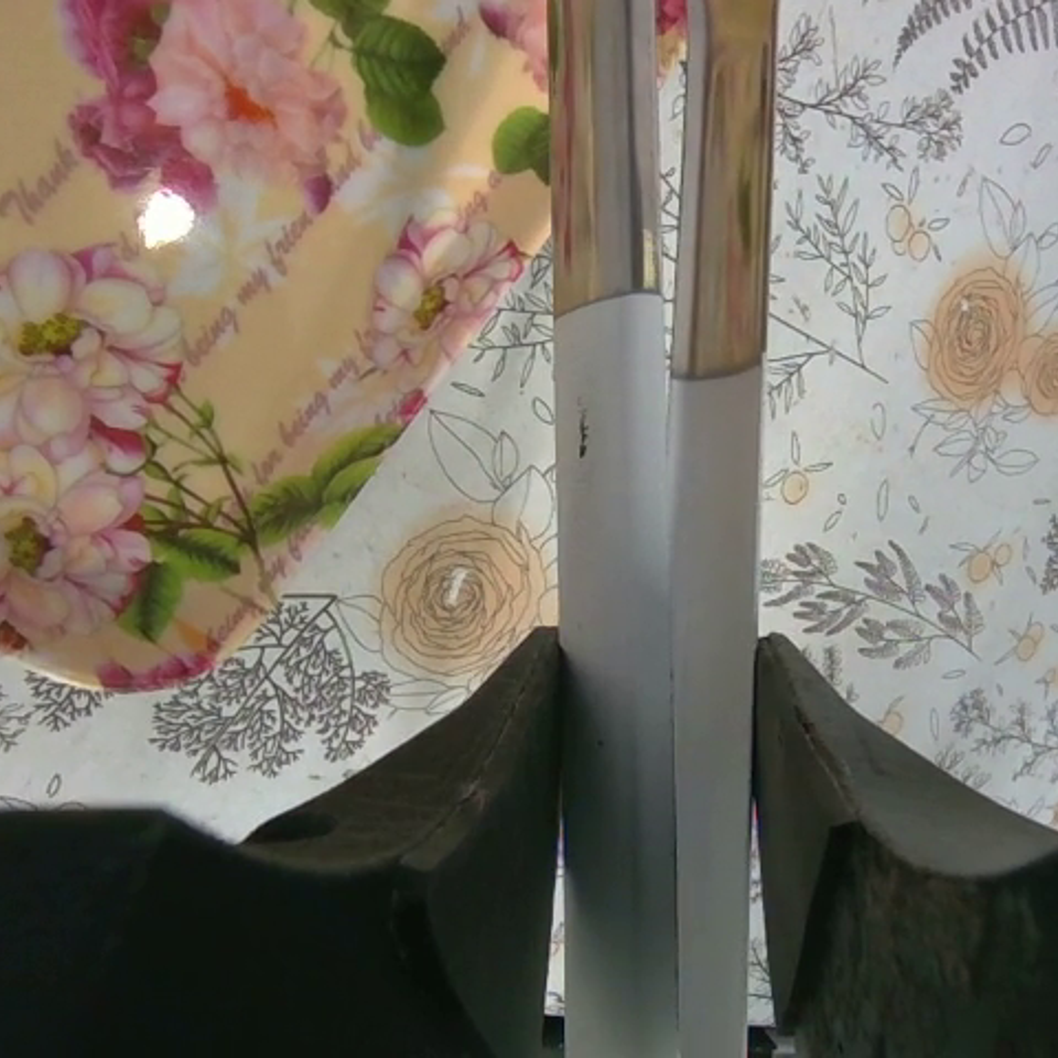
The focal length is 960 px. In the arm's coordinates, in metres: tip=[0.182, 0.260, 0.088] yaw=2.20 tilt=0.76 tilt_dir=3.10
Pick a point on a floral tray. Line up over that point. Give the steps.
Floral tray: at (133, 232)
Going straight down, the gripper lands at: (478, 524)
Error right in the image ≈ -0.061 m
Error up in the image ≈ 0.064 m
Image right, in the arm's axes = (cos(yaw), sin(yaw)) = (cos(2.20), sin(2.20)) = (-0.589, 0.808)
Image up, in the arm's axes = (-sin(yaw), cos(yaw)) = (-0.808, -0.589)
Move = error right · image right + error up · image up = -0.061 · (-0.589, 0.808) + 0.064 · (-0.808, -0.589) = (-0.016, -0.087) m
New position = tip + move = (0.182, 0.260) + (-0.016, -0.087) = (0.166, 0.173) m
Length of the move = √((-0.016)² + (-0.087)²) = 0.088 m
Lined up before moving (within 0.02 m)? 0.088 ≥ 0.02, so no
